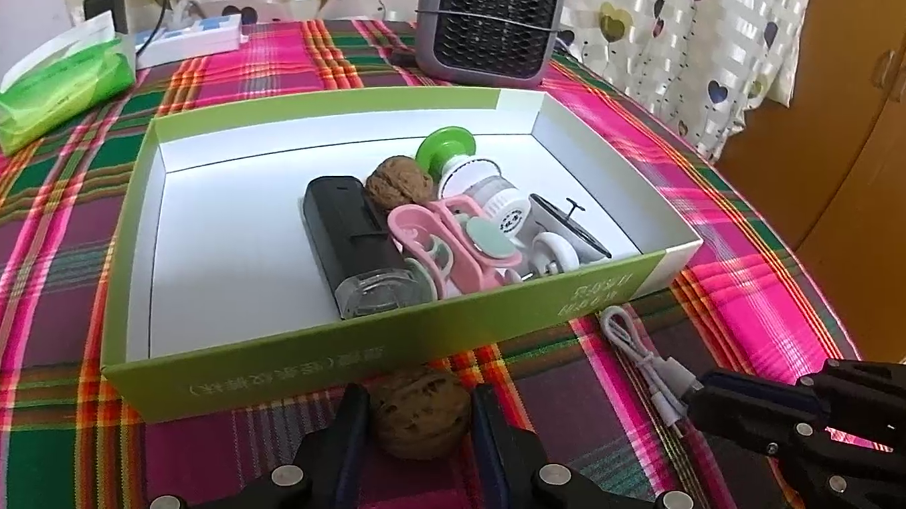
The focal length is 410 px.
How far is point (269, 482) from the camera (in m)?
0.07
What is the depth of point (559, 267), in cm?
15.4
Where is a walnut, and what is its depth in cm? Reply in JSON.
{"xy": [420, 417], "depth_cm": 10.5}
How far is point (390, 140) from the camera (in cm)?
23.1
